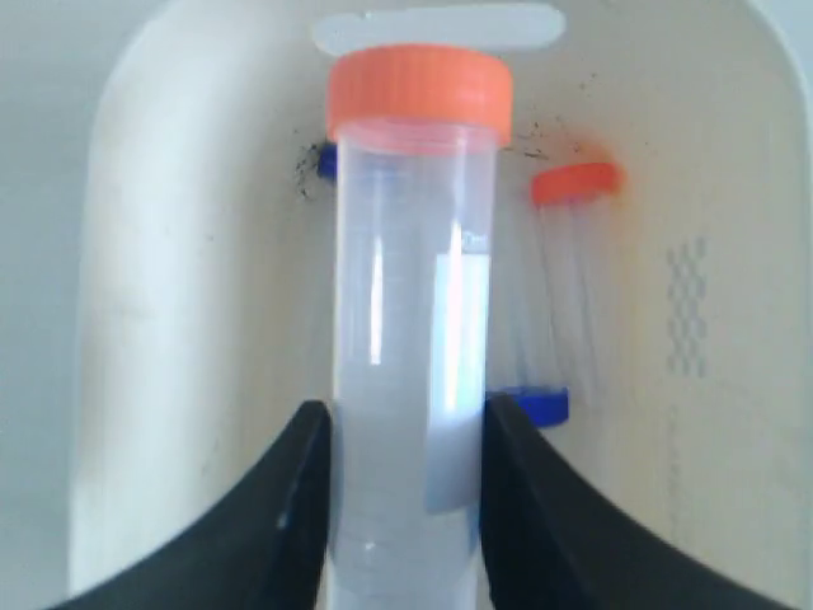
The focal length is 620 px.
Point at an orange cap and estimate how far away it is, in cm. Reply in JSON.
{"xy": [586, 181], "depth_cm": 28.1}
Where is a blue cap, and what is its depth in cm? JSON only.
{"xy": [546, 406], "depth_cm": 27.4}
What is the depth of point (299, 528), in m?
0.084
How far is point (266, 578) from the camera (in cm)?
6.6
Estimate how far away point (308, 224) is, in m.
0.290
